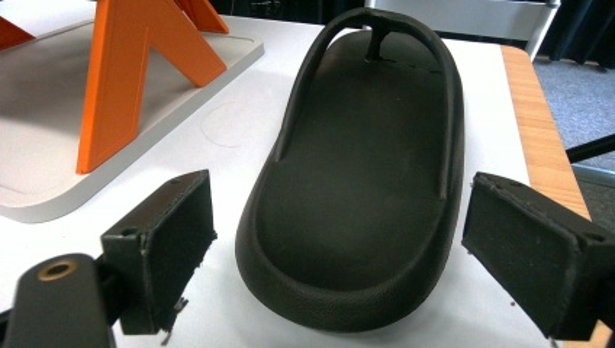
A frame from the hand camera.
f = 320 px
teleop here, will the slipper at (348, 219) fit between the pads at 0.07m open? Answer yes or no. No.
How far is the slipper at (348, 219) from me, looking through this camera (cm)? 13.7
